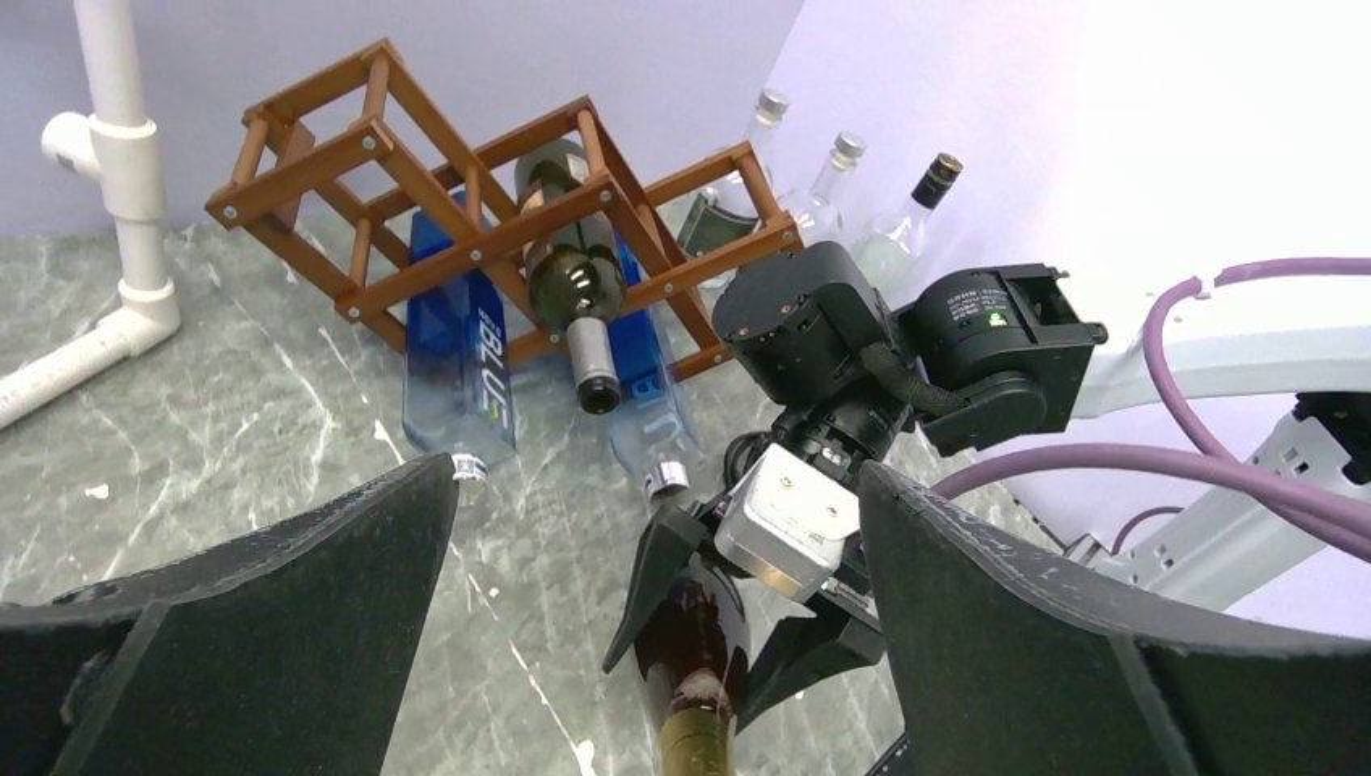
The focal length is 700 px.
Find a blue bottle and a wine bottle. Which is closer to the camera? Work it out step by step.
Blue bottle: at (459, 396), depth ≈ 48.3 cm
Wine bottle: at (692, 639), depth ≈ 34.2 cm
Depths: 34.2 < 48.3
Closer: wine bottle
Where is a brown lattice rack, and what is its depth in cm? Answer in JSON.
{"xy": [254, 202], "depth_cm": 44.2}
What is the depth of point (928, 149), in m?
0.850
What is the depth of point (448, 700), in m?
0.439
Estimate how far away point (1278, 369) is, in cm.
32.8
